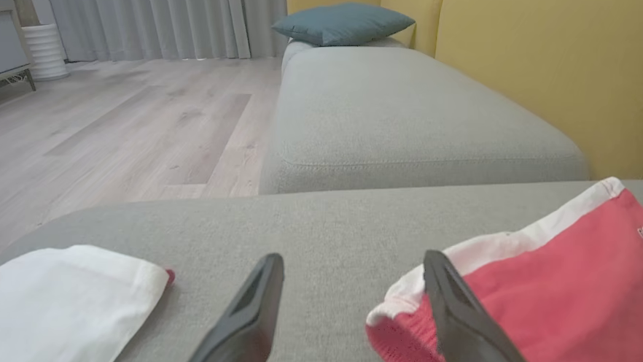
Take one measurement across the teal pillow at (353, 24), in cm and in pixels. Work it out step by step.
Physical size ~ 63.6 cm
Opposite edges: (275, 24), (411, 24)
Size in pixels = 411 - 275 = 136 px
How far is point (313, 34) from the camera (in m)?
1.483
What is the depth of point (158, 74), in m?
2.743
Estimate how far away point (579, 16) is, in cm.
66.4
